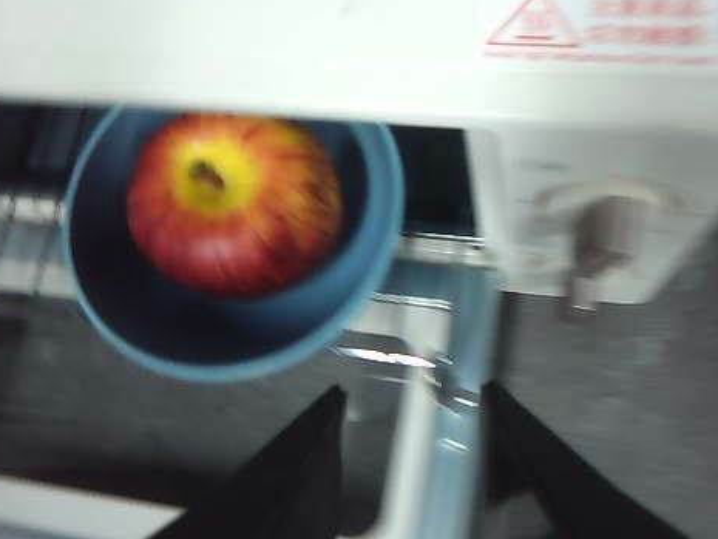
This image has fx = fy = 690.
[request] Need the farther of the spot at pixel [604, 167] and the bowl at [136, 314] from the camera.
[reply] the bowl at [136, 314]
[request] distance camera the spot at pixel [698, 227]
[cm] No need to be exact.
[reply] 20 centimetres
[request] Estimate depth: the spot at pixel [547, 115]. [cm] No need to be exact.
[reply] 15 centimetres
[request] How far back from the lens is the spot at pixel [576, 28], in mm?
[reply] 149 millimetres
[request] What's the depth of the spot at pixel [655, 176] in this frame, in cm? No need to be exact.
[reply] 16 centimetres
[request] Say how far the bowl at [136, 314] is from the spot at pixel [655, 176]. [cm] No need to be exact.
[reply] 18 centimetres
